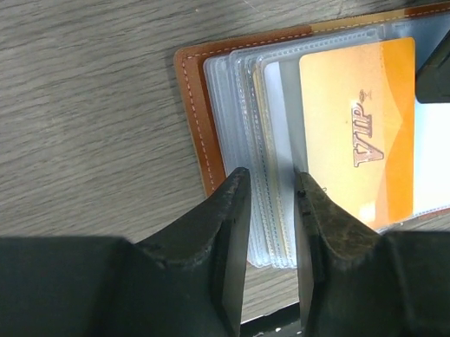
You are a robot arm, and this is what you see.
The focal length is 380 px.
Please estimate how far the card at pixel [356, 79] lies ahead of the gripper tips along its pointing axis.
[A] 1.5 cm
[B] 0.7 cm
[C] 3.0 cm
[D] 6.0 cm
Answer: C
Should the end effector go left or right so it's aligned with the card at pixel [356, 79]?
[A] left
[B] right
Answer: B
